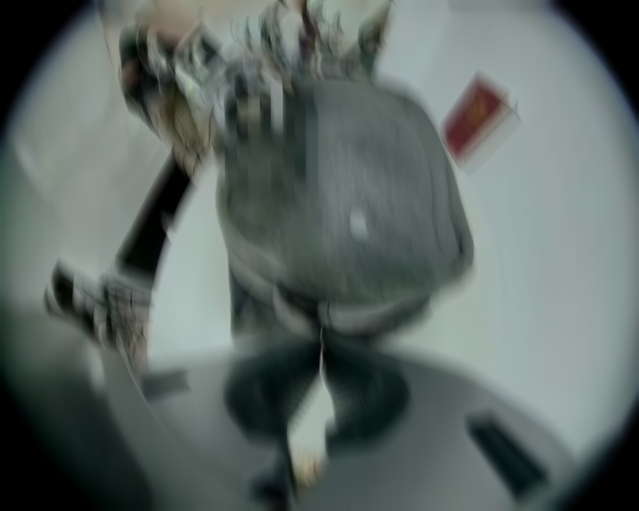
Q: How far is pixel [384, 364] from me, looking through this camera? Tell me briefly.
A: Maybe 5.6 cm.
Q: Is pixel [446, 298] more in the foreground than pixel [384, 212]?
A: no
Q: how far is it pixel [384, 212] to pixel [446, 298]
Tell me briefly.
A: 17.3 cm
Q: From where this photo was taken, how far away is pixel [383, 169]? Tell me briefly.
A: About 17.4 cm.
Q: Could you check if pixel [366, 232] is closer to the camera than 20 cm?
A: yes
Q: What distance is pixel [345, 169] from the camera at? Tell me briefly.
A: 17.6 cm.
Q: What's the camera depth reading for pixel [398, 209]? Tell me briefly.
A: It's about 17.0 cm away.
